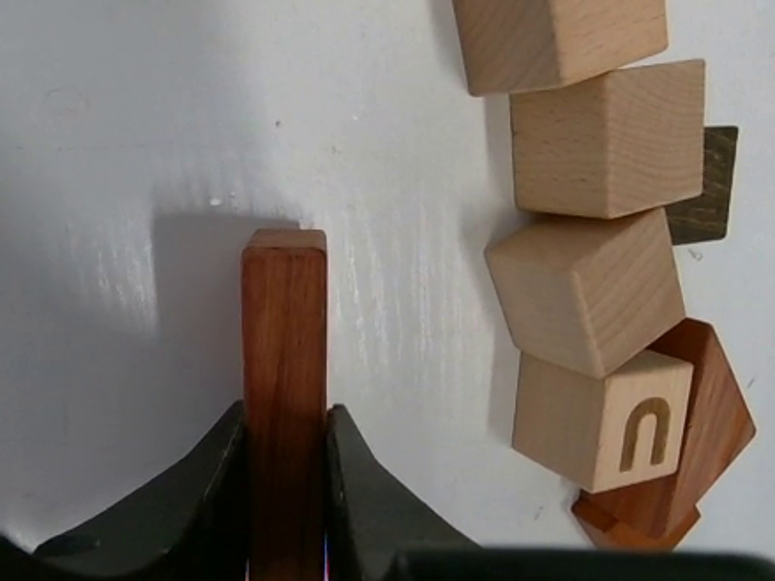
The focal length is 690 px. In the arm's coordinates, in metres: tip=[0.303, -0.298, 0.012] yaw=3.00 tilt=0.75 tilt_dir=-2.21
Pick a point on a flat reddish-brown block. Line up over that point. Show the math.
Flat reddish-brown block: at (285, 350)
Spot straight below the gripper: (279, 409)
Gap right in the image ≈ -0.009 m
Gap up in the image ≈ 0.021 m
Image right, in the arm's axes = (cos(yaw), sin(yaw)) = (cos(3.00), sin(3.00)) = (-0.990, 0.141)
Image up, in the arm's axes = (-sin(yaw), cos(yaw)) = (-0.141, -0.990)
Move = gap right · image right + gap up · image up = -0.009 · (-0.990, 0.141) + 0.021 · (-0.141, -0.990) = (0.006, -0.022) m
New position = tip + move = (0.303, -0.298) + (0.006, -0.022) = (0.309, -0.320) m
Length of the move = √(0.006² + (-0.022)²) = 0.023 m
Lined up already (within 0.02 m)? 0.023 ≥ 0.02, so no
